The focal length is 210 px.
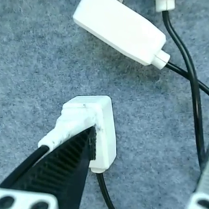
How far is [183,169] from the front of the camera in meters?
0.156

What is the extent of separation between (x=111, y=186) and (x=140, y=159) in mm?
34

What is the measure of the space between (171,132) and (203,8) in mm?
80

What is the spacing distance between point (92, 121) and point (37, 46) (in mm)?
66

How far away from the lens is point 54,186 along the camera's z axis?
0.279 feet

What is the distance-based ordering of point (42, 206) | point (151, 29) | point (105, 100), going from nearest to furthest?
1. point (42, 206)
2. point (151, 29)
3. point (105, 100)

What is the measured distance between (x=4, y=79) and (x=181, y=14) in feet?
0.423

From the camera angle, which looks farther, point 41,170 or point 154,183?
point 154,183

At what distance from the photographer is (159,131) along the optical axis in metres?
0.150

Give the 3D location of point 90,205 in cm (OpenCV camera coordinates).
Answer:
(-1.2, 8.5, 18.1)

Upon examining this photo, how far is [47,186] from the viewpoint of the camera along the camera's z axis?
0.084 metres

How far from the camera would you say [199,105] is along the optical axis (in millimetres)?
116

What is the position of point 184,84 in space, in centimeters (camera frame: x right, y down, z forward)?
(5.2, -1.3, 13.8)

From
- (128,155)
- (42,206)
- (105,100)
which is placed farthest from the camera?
(128,155)

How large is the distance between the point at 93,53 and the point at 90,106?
0.121 feet

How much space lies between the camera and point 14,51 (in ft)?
0.495

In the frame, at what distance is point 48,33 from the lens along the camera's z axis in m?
0.143

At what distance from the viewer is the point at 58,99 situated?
0.513ft

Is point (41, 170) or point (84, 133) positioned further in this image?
point (84, 133)

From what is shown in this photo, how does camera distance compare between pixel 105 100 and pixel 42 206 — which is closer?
pixel 42 206

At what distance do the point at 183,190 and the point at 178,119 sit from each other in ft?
0.186

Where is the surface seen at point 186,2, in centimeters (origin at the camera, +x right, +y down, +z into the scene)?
(4.7, -5.9, 12.3)

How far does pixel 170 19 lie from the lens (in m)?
0.127
